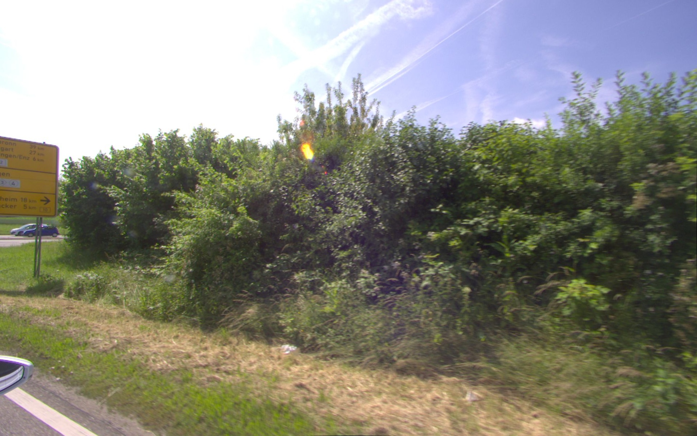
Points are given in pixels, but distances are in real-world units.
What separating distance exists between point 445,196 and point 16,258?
19728 millimetres

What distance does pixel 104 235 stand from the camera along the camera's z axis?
626 inches

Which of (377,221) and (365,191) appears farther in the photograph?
(365,191)

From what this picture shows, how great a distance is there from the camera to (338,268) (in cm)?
705

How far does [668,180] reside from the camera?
4425mm

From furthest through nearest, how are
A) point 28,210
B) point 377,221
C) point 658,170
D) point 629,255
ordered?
point 28,210 → point 377,221 → point 629,255 → point 658,170

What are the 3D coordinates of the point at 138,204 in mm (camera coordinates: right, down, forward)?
(-6711, -605, 11341)

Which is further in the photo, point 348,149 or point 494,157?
point 348,149

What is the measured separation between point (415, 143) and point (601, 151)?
118 inches

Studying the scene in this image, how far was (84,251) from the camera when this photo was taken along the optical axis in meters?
17.0

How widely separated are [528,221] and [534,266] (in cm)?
64

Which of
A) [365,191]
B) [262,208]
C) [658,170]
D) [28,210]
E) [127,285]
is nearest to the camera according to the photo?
[658,170]

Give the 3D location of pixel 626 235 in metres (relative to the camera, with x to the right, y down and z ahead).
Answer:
(3.69, 0.13, 4.74)

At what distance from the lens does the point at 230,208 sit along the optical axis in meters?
8.77

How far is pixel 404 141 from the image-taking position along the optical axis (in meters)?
6.77

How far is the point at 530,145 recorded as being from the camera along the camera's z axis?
6040 millimetres

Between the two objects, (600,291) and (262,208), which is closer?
(600,291)

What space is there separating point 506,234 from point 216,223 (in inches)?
218

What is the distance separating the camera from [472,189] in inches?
246

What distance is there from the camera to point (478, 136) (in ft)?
22.9

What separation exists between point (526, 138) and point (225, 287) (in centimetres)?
647

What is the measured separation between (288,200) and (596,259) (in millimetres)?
6259

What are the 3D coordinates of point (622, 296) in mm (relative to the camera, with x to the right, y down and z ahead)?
(3578, 900, 4665)
